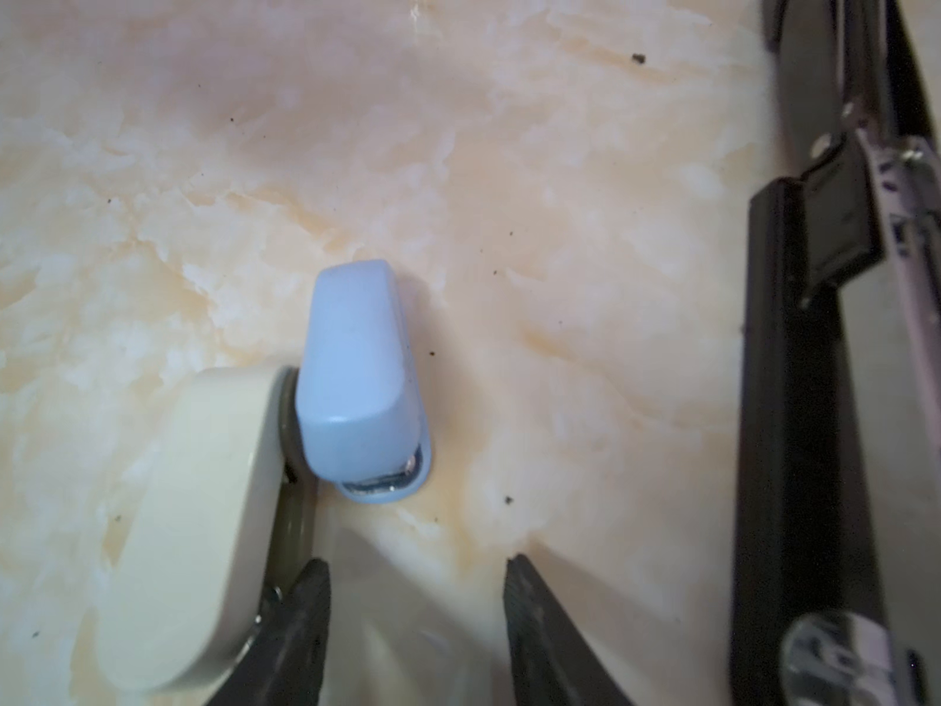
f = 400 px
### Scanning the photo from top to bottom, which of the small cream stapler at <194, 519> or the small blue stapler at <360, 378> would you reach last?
The small cream stapler.

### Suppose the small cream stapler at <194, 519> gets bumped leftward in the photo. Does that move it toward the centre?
No.

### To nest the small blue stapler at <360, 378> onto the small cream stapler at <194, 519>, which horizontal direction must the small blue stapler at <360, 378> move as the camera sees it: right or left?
Left.

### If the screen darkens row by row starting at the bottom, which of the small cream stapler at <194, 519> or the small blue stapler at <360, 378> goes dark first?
The small cream stapler.

